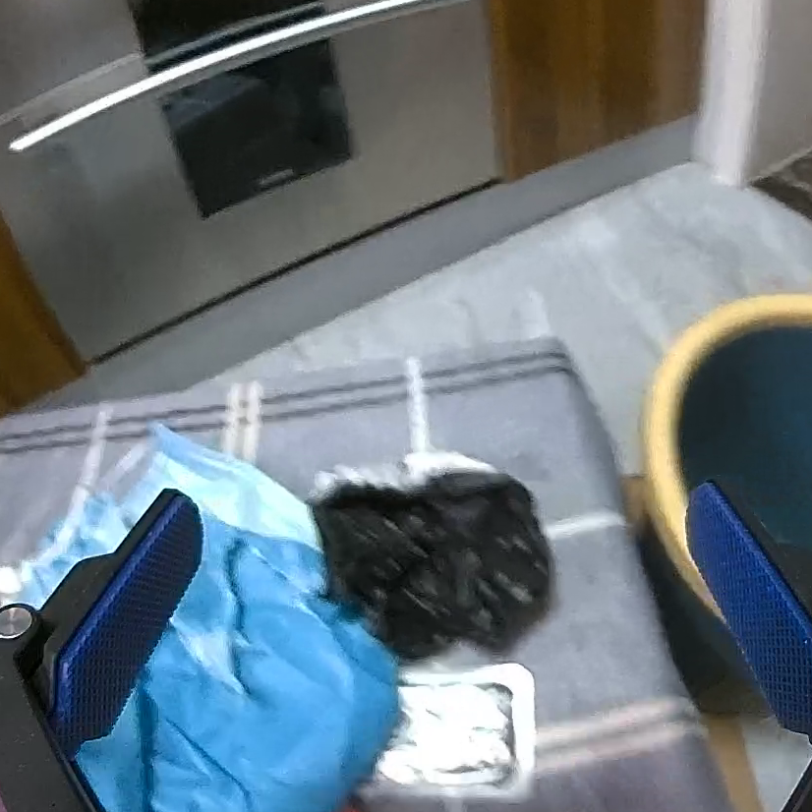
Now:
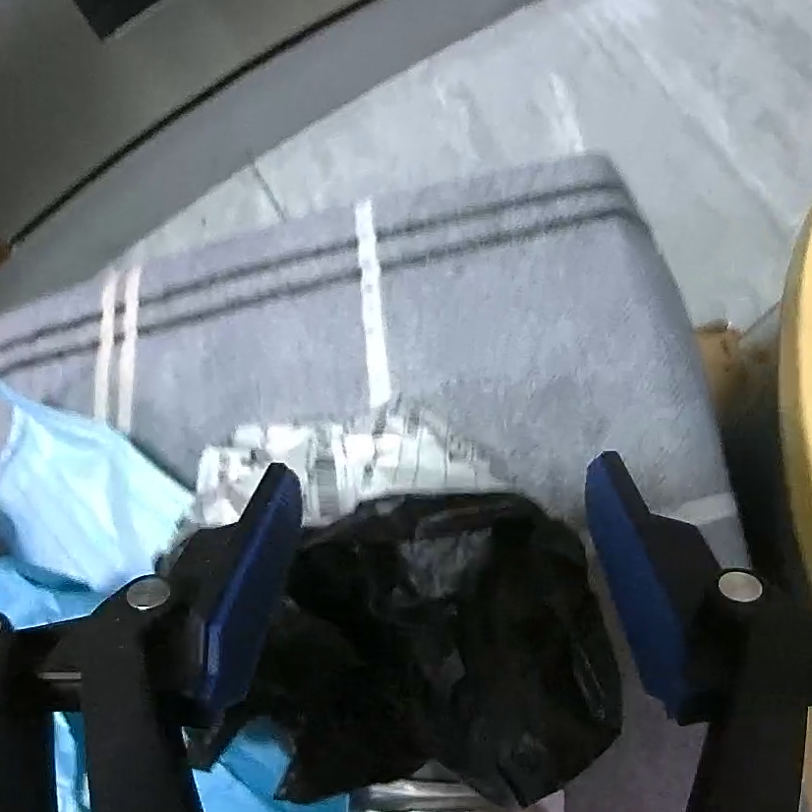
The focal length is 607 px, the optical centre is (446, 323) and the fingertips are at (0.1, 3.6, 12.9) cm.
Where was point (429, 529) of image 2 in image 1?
[458, 486]
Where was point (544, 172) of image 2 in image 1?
[520, 346]
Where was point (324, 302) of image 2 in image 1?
[386, 410]
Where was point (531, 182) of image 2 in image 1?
[512, 351]
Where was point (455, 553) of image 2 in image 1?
[469, 510]
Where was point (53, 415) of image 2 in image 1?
[206, 453]
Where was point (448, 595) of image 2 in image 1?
[465, 529]
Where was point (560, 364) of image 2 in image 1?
[525, 444]
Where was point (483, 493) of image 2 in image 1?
[488, 473]
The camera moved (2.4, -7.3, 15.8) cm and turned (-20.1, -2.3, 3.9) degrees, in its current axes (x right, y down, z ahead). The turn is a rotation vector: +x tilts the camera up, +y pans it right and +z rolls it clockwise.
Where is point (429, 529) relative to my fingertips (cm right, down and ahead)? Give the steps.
Match in image 1: (458, 486)
Lens distortion: small
Corrected for the turn = (458, 486) rotated by (20.1, 2.3, -3.9) degrees = (485, 267)
Shift in y = 267 − 529 = -262 px
Pixels from centre = 267 − 323 = -56 px
Depth = (focal length × move down − pixels from centre × move ahead) / shift = (607 × (-7.3) − (-56) × 15.8) / (-262) = (-4431.1 − (-884.8)) / (-262) = -3546.3 / (-262) = 13.5 cm
Right of the camera ≈ -0.4 cm
Down from the camera ≈ 4.8 cm
From the fingertips = (right, down, depth) − fingertips = (-0.4, 4.8, 13.5) − (0.1, 3.6, 12.9) = (-0.5, 1.2, 0.6) cm
Would the fingertips close on that exact spot? maybe
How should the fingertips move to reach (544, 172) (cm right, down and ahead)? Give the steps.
Match in image 1: (520, 346)
Lens distortion: small
Corrected for the turn = (520, 346) rotated by (20.1, 2.3, -3.9) degrees = (543, 120)
Shift in y = 120 − 172 = -52 px
Pixels from centre = 120 − 323 = -203 px
Depth = (focal length × move down − pixels from centre × move ahead) / shift = (607 × (-7.3) − (-203) × 15.8) / (-52) = (-4431.1 − (-3207.4)) / (-52) = -1223.7 / (-52) = 23.5 cm
Right of the camera ≈ 3.9 cm
Down from the camera ≈ -6.0 cm
From the fingertips = (right, down, depth) − fingertips = (3.9, -6.0, 23.5) − (0.1, 3.6, 12.9) = (3.8, -9.6, 10.6) cm
Would the fingertips close on that exact spot? no
